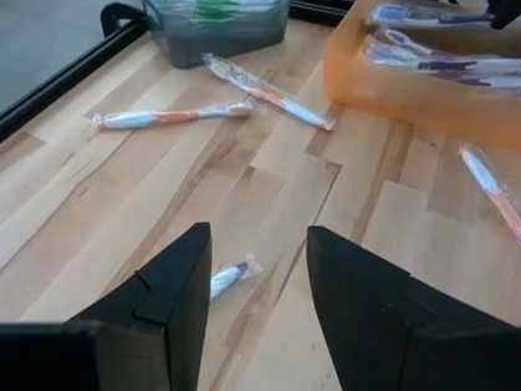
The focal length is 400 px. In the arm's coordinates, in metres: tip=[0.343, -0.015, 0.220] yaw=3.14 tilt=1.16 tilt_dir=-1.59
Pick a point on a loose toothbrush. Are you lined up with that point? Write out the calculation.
Loose toothbrush: at (229, 277)
Spot straight below the gripper: below the picture
Gap right in the picture ~ 0.002 m
Gap up in the picture ~ 0.113 m
Picture right, in the arm's axes = (cos(yaw), sin(yaw)) = (cos(3.14), sin(3.14)) = (-1.000, 0.002)
Picture up, in the arm's axes = (-sin(yaw), cos(yaw)) = (-0.002, -1.000)
Move = gap right * picture right + gap up * picture up = 0.002 * (-1.000, 0.002) + 0.113 * (-0.002, -1.000) = (-0.002, -0.113) m
Target = tip + move = (0.343, -0.015) + (-0.002, -0.113) = (0.341, -0.128) m
Distance to move = sqrt((-0.002)**2 + (-0.113)**2) = 0.113 m
Lined up (within 0.02 m)? 0.113 >= 0.02, so no
